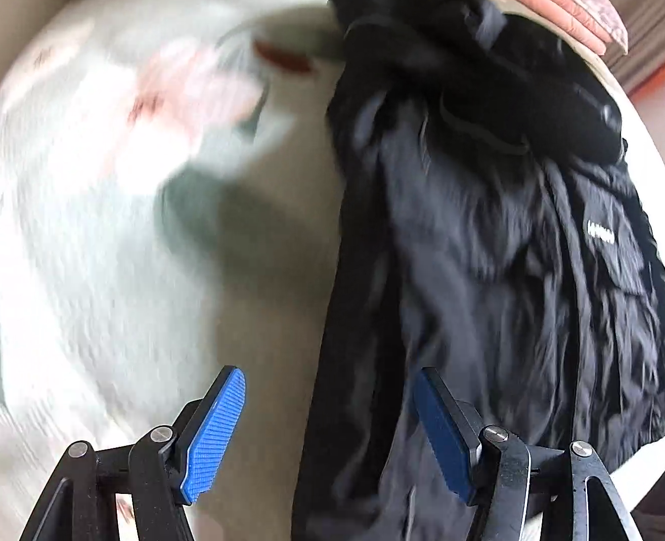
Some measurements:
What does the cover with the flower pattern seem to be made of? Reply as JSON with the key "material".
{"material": "fabric"}
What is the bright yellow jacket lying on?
The jacket is black, not yellow, and it is lying on a pale floral bed cover.
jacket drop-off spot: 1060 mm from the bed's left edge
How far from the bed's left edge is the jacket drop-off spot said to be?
1060 mm
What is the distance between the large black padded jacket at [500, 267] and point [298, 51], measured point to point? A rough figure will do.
About 0.28 metres.
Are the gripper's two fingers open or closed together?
The gripper's fingers are open, with a wide gap between them.
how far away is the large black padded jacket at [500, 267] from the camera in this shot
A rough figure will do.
0.21 metres.
